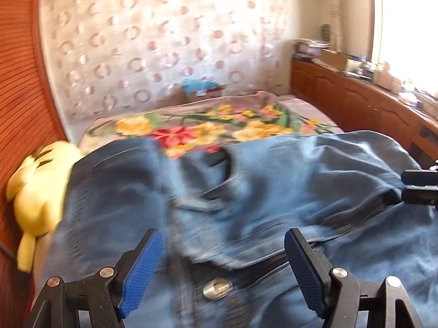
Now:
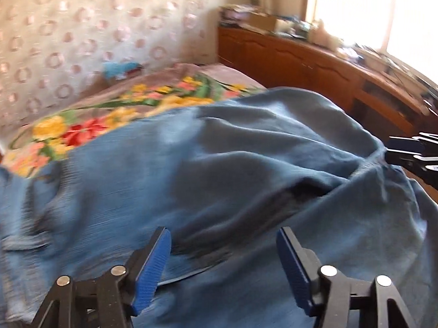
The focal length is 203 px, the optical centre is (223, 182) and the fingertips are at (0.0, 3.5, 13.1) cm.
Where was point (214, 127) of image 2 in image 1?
[330, 153]
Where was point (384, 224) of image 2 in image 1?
[430, 231]
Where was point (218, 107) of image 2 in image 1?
[328, 138]
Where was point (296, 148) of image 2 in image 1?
[382, 175]
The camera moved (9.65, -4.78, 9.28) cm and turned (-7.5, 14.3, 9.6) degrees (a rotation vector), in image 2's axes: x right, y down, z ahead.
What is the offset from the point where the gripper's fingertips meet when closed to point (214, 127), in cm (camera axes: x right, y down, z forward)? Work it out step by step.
Same point in image 1: (330, 153)
Lens distortion: too large to triangulate
Depth by eye ≈ 22.6 cm
Right of the camera ≈ -1.1 cm
Down from the camera ≈ -6.3 cm
From the fingertips = (right, down, depth) - fingertips = (-1.1, -6.3, 22.6) - (0.0, 3.5, 13.1) = (-1.1, -9.8, 9.5) cm
Between the fingers? no
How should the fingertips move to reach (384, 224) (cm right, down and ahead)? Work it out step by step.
Same point in image 1: (430, 231)
Lens distortion: large, but it mostly cancels out here
Corrected for the turn = (430, 231) rotated by (7.5, -14.3, -9.6) degrees = (347, 173)
Disparity in y = 173 - 224 = -51 px
Pixels from centre = 173 - 182 = -9 px
Depth = (focal length · move down - pixels from centre · move ahead) / disparity = (203 · (-4.78) - (-9) · 9.28) / (-51) = (-970.34 - (-83.52)) / (-51) = -886.82 / (-51) = 17.4 cm
Right of the camera ≈ 18.4 cm
Down from the camera ≈ 4.8 cm
From the fingertips = (right, down, depth) - fingertips = (18.4, 4.8, 17.4) - (0.0, 3.5, 13.1) = (18.4, 1.3, 4.3) cm
Between the fingers? no
